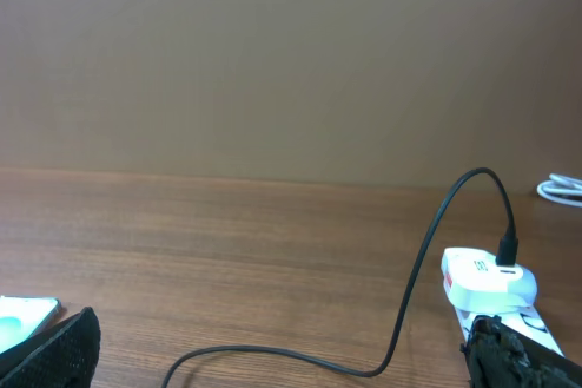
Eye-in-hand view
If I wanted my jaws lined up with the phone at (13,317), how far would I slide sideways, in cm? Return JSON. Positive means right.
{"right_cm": -24.8}
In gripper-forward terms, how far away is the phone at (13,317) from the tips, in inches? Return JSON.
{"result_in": 7.6}
